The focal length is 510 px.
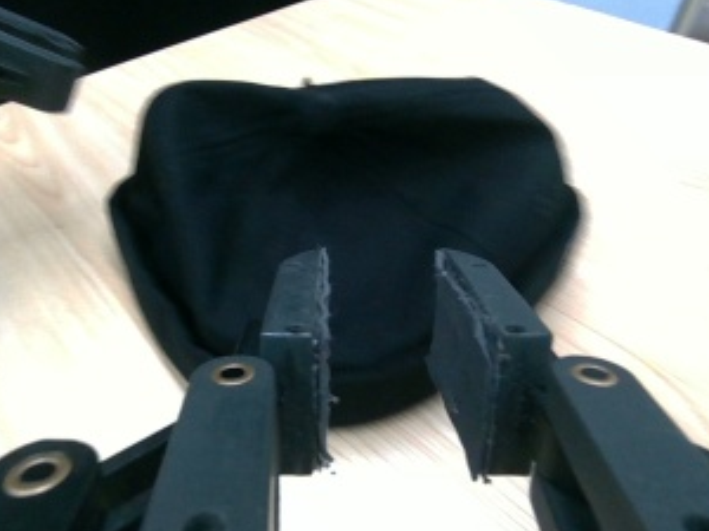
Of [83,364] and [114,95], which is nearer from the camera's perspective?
[83,364]

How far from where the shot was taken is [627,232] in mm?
265

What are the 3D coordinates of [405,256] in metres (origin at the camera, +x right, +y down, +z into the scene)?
(0.019, -0.004, 0.196)

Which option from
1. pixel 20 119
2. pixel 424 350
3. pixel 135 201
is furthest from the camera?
pixel 20 119

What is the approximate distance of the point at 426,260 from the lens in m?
0.193

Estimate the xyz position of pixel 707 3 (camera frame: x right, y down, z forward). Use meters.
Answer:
(0.799, -0.595, 1.178)

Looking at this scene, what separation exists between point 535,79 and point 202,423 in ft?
1.270

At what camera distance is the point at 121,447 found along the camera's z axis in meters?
0.187

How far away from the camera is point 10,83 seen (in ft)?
0.652

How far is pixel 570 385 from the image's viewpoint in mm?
68

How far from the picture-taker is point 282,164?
0.680 ft

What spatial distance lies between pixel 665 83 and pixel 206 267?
1.180 ft

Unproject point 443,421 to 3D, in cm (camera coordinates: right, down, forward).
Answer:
(3.3, 5.8, 19.4)

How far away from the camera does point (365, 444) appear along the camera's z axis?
0.187m

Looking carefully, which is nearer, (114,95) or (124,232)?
(124,232)

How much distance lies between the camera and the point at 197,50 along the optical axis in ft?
1.380

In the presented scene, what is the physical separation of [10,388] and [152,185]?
102 mm

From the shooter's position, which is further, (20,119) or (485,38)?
(485,38)

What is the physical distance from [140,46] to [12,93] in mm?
338

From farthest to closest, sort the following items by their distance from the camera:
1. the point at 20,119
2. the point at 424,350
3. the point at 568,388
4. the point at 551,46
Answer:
the point at 551,46, the point at 20,119, the point at 424,350, the point at 568,388

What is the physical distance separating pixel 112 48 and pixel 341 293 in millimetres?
433

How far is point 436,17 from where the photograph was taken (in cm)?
46.2

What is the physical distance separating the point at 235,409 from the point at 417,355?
121 mm
